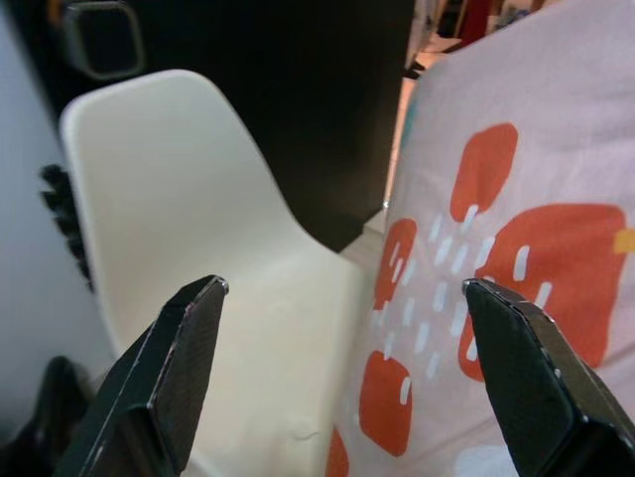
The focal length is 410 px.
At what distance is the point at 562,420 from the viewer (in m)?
0.07

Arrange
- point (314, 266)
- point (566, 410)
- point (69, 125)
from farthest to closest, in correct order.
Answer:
1. point (314, 266)
2. point (69, 125)
3. point (566, 410)

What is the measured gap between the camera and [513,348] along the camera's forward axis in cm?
8.4

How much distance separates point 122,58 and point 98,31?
42 mm

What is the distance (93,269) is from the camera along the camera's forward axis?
1.591 ft

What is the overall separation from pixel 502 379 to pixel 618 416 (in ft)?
0.08

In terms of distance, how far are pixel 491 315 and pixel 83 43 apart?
58.0 centimetres

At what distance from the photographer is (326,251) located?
2.686 ft

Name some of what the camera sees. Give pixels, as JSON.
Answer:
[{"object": "pillow", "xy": [497, 248]}, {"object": "chair seat", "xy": [288, 339]}]

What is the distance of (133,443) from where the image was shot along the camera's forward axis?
6.6 centimetres

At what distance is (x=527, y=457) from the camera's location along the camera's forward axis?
0.08m

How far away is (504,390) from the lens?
0.09 meters

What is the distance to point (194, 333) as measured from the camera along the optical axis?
87mm

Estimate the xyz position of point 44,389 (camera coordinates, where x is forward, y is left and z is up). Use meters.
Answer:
(0.761, 0.523, -0.286)

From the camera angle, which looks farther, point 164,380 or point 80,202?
point 80,202

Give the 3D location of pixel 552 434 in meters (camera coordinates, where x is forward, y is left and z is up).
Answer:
(0.071, -0.041, -0.035)

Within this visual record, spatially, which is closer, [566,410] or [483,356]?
[566,410]
